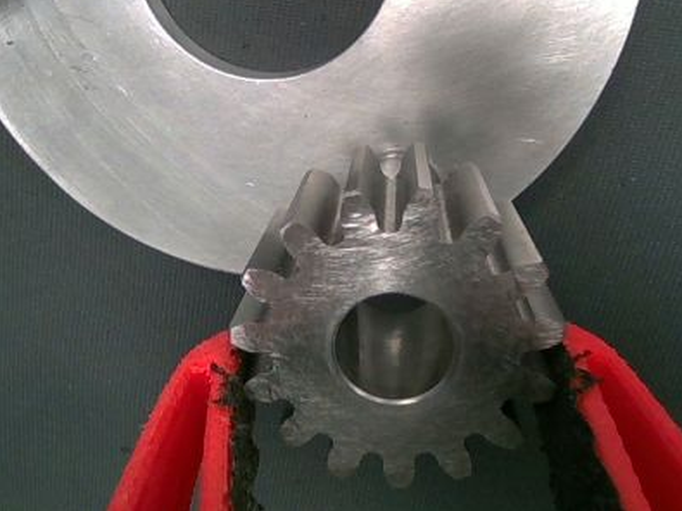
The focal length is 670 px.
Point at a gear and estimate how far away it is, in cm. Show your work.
Pixel: (406, 332)
Edge pixels: (268, 229), (521, 398)
Size in the image = √((521 − 268)² + (398 − 229)²) = 304 px
True size ≈ 4.0 cm
Depth = focal length × true size ÷ size in the image = 670 × 4.0 ÷ 304 = 8.8 cm
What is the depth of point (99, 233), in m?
0.150
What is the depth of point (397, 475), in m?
0.087
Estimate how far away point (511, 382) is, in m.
0.081
